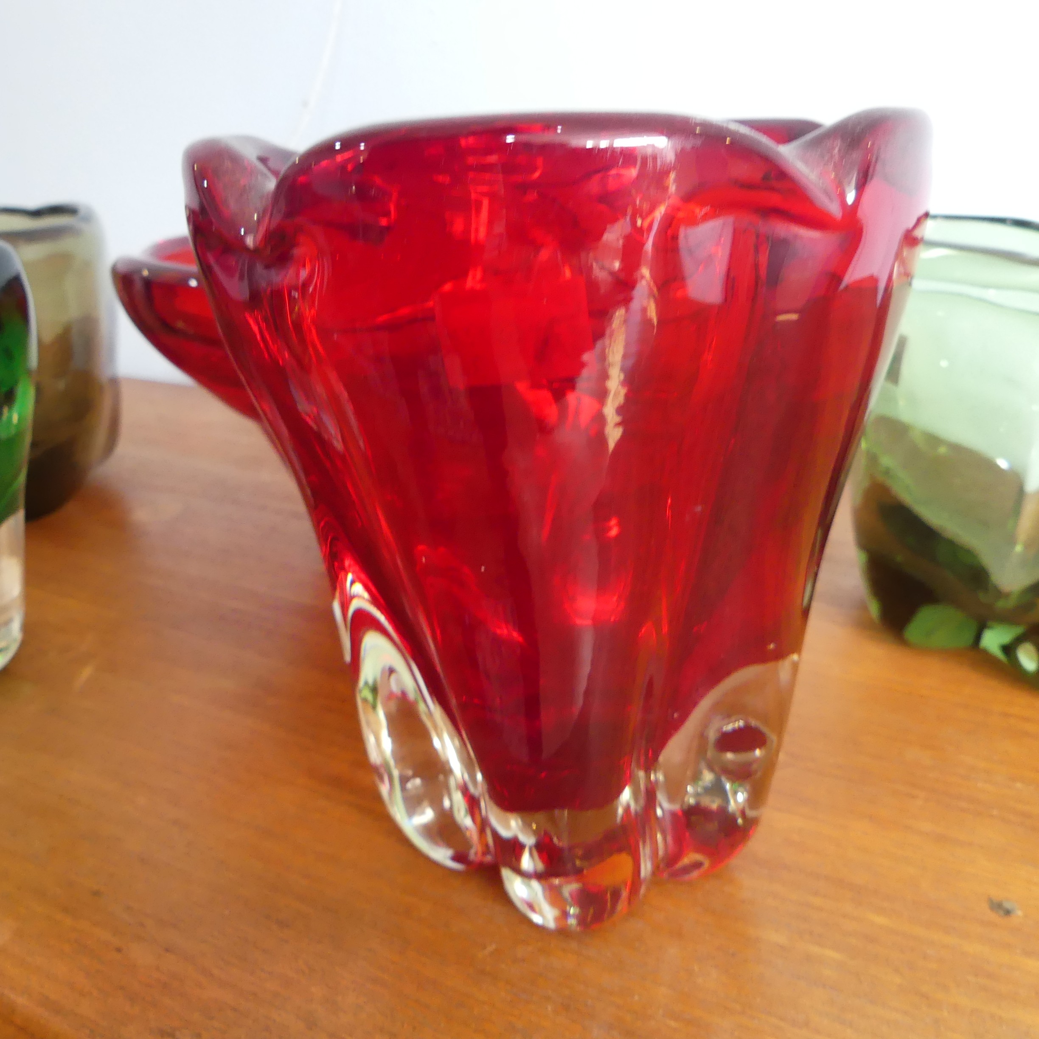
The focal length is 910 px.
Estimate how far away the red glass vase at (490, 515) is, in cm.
13.3
